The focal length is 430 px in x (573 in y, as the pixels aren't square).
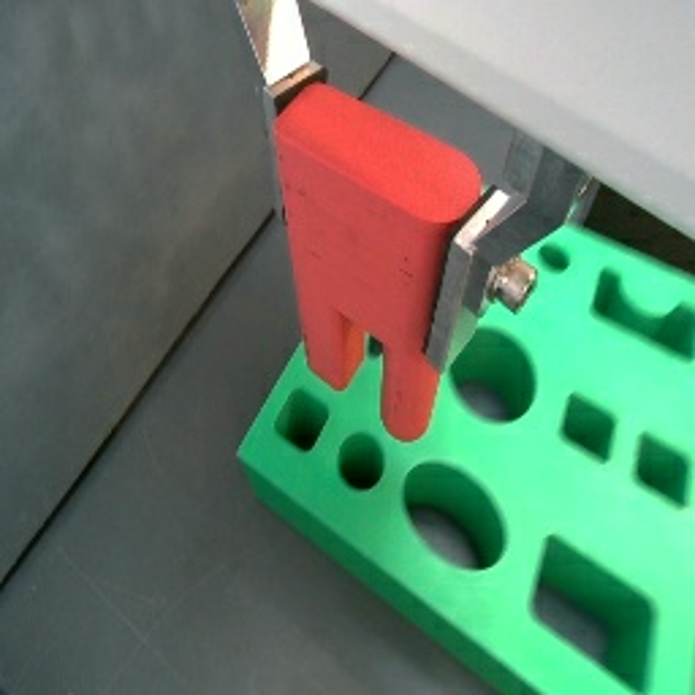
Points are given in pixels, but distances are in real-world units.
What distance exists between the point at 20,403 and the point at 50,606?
0.096m

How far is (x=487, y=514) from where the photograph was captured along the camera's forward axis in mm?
236

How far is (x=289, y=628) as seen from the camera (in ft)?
0.809

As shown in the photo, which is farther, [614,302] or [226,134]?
[226,134]

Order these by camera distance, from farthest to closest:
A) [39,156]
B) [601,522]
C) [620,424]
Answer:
[39,156], [620,424], [601,522]

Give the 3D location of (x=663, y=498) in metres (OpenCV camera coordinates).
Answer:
(0.189, 0.065, 0.246)

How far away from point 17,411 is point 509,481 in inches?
11.73

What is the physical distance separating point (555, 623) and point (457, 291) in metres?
0.203

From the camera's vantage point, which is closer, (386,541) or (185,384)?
(386,541)

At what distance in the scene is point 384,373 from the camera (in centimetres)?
16.8

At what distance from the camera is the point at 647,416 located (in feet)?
0.799

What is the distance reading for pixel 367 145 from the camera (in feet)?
0.394

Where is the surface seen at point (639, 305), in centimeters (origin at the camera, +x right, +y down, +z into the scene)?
(19.9, -2.2, 27.9)

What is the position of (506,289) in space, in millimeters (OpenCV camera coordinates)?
(44, -12, 113)

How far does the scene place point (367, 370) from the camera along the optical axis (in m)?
0.264

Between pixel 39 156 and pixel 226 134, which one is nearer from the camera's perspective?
pixel 39 156

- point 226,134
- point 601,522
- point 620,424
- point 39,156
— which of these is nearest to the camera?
point 601,522

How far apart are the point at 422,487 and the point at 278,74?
0.626ft

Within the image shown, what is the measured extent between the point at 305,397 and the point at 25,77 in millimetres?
243

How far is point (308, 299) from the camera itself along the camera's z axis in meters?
0.167

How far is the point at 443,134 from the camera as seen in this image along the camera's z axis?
0.451 m

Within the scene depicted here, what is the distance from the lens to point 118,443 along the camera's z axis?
30.3cm

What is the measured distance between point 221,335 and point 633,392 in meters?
0.287
